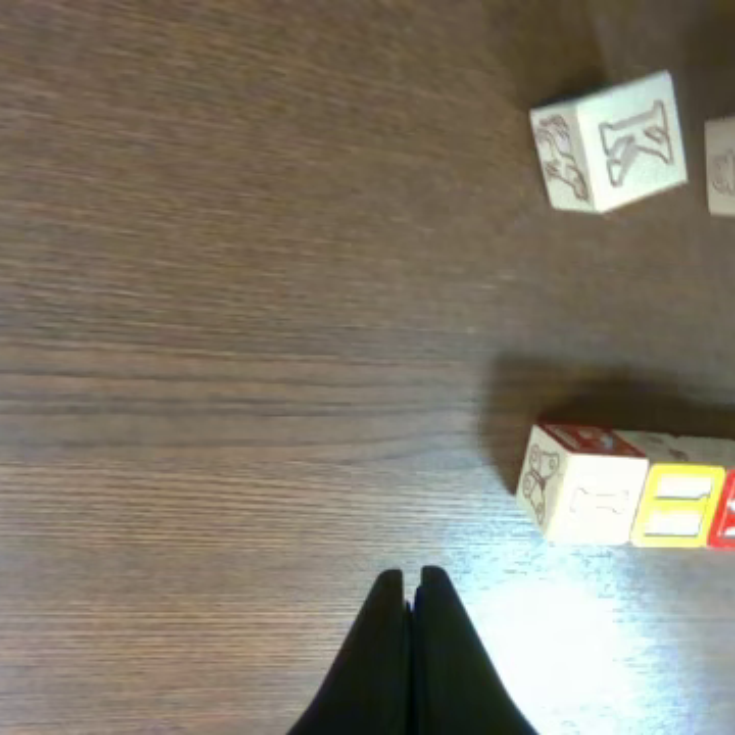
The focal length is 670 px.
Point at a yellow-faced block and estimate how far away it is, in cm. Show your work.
Pixel: (682, 491)
Edge pixels: (666, 546), (690, 463)
Size in pixels = √((690 - 666)² + (546 - 463)²) = 86 px
Actual size ≈ 3.0 cm
Distance = focal length · actual size / size in pixels = 670 · 3.0 / 86 = 23.4 cm
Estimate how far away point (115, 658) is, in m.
0.214
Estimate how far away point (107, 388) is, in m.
0.191
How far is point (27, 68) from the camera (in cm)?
16.6
